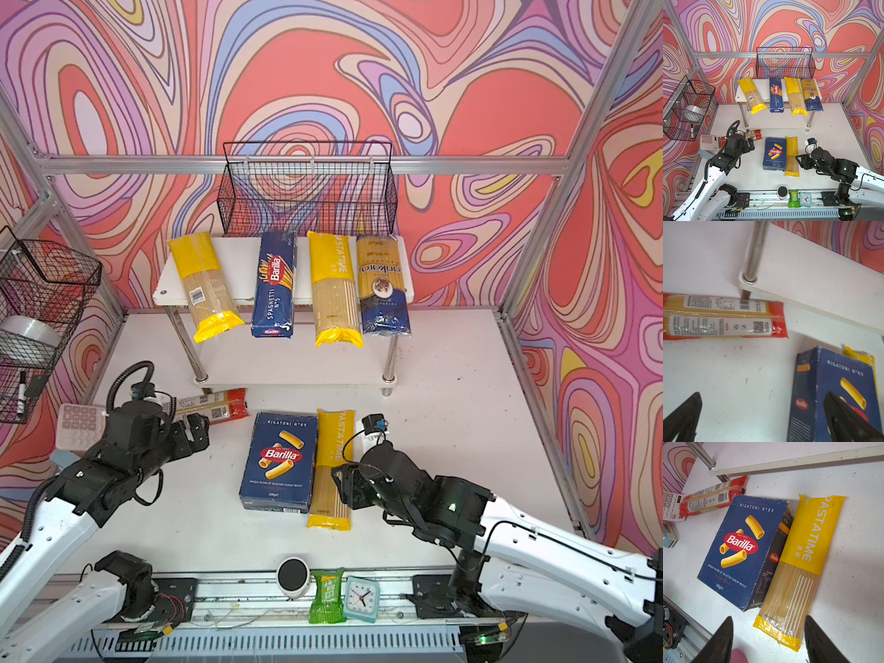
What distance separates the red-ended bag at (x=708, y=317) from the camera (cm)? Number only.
22.5
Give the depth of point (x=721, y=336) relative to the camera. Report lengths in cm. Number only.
23.5
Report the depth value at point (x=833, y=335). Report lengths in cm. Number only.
36.2
